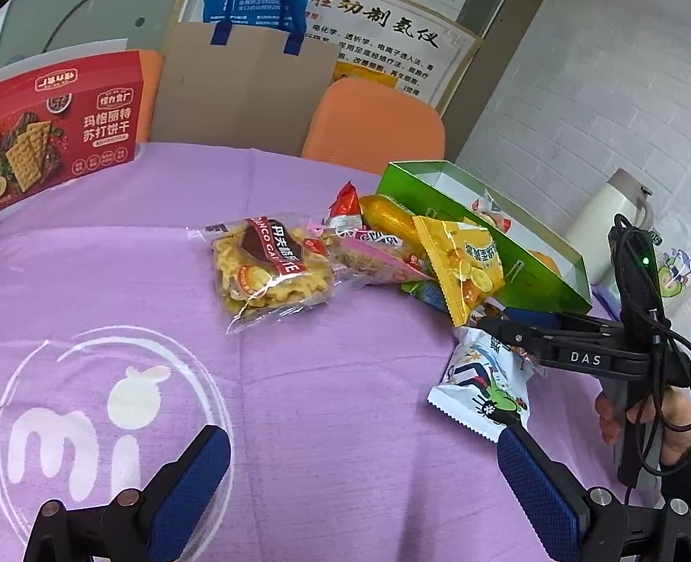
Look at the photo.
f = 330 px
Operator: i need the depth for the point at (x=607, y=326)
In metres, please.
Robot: 0.203
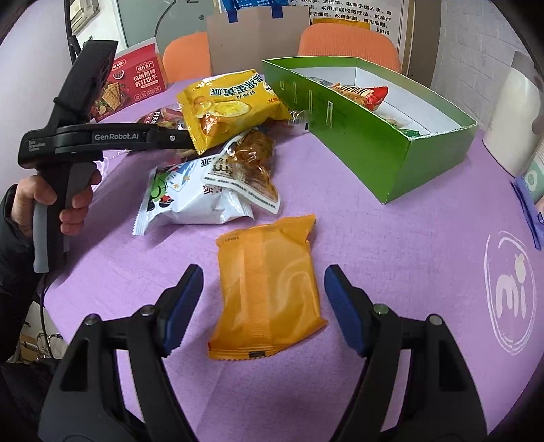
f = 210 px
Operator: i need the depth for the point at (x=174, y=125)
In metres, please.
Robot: 0.239
